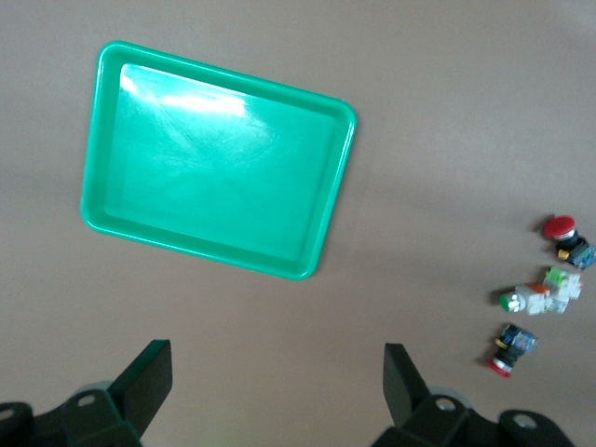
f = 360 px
Operator question: is the green tray at pixel (214, 163) on the right of the gripper?
Nope.
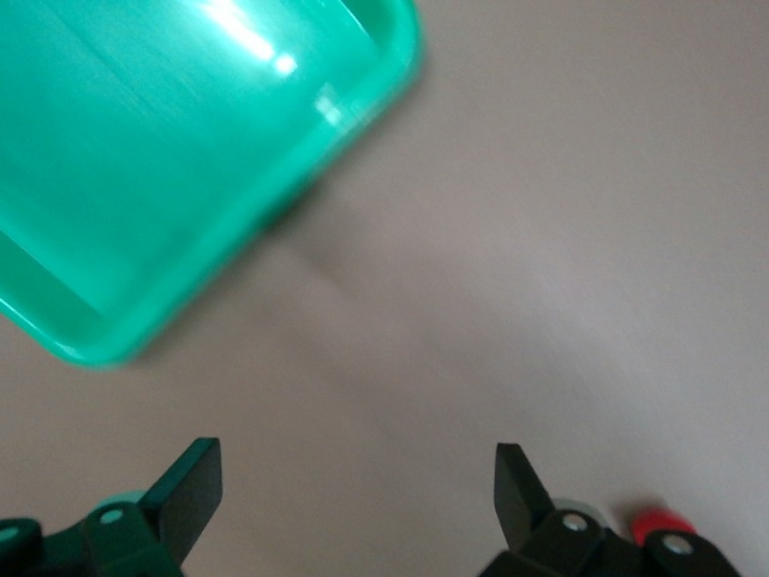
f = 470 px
Operator question: is the green tray at pixel (166, 123) on the right of the gripper?
Nope.
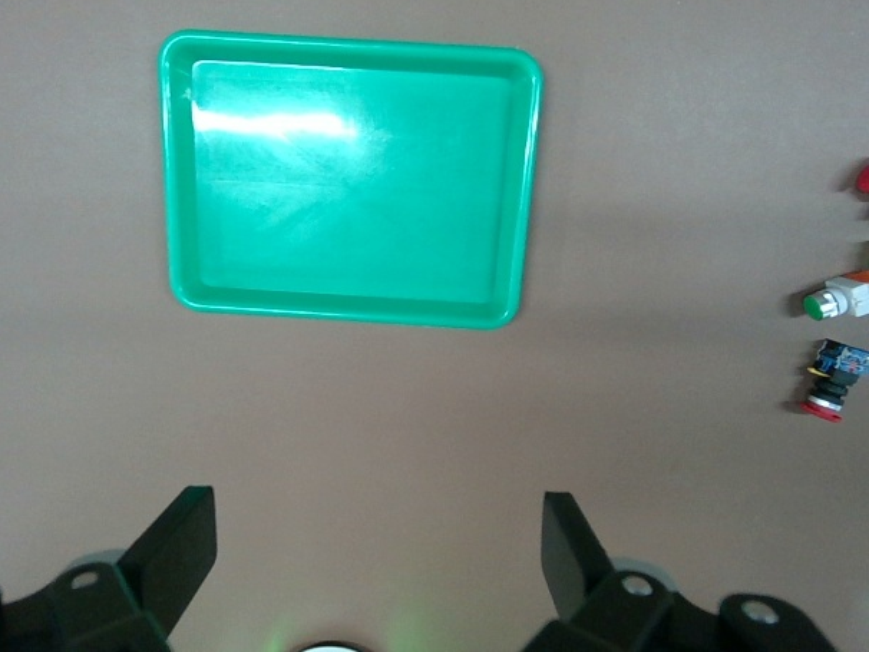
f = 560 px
Operator question: is the green tray at pixel (347, 178) on the right of the gripper?
Nope.
